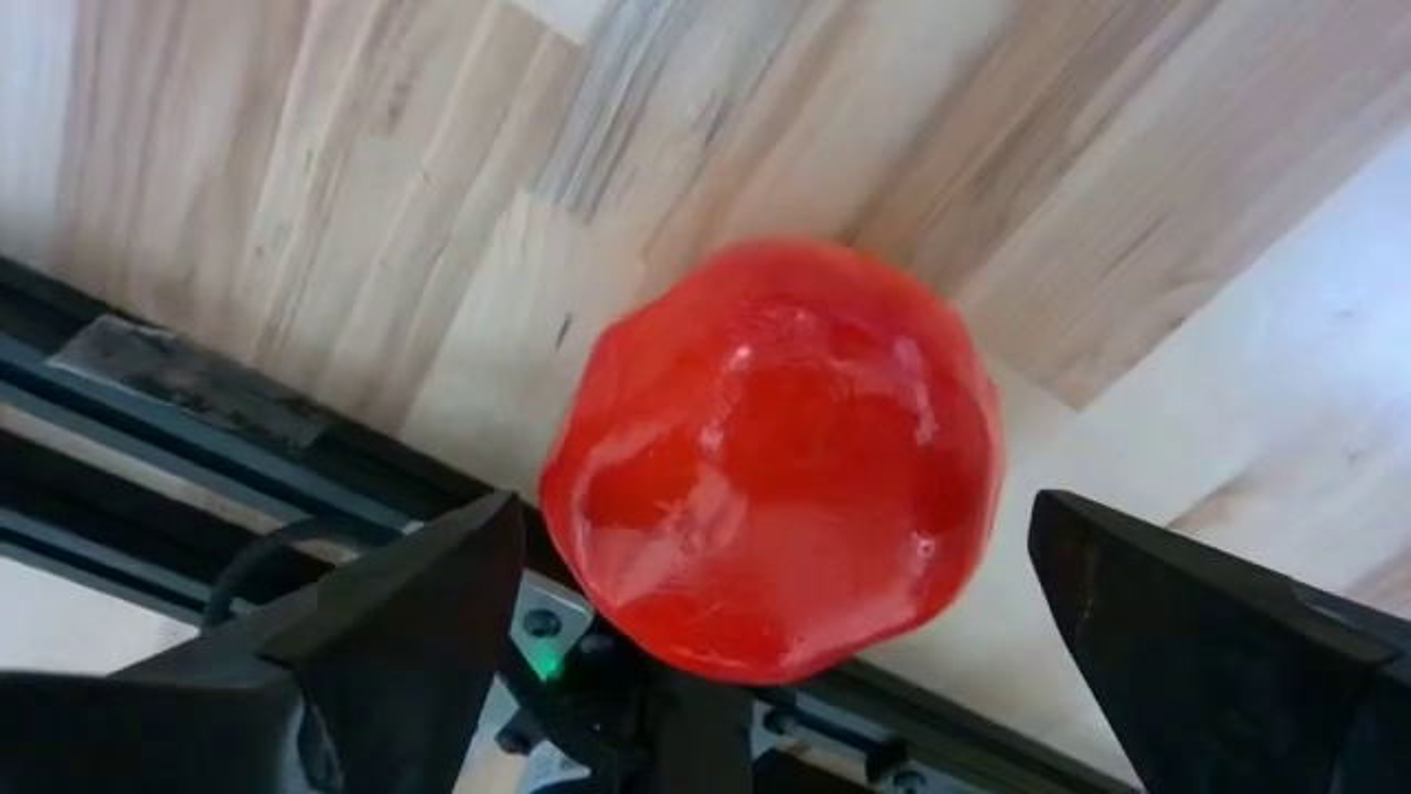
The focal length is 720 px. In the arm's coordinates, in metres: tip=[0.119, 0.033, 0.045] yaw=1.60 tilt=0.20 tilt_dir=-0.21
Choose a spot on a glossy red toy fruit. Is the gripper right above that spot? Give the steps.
Glossy red toy fruit: at (772, 466)
Spot straight below the gripper: (778, 529)
Error right in the image ≈ -0.002 m
Error up in the image ≈ 0.013 m
Image right, in the arm's axes = (cos(yaw), sin(yaw)) = (cos(1.60), sin(1.60)) = (-0.029, 1.000)
Image up, in the arm's axes = (-sin(yaw), cos(yaw)) = (-1.000, -0.029)
Move = error right × image right + error up × image up = -0.002 × (-0.029, 1.000) + 0.013 × (-1.000, -0.029) = (-0.013, -0.002) m
Target = tip + move = (0.119, 0.033) + (-0.013, -0.002) = (0.106, 0.031) m
Length of the move = √((-0.013)² + (-0.002)²) = 0.013 m
Lined up (within 0.02 m)? 0.013 < 0.02, so yes
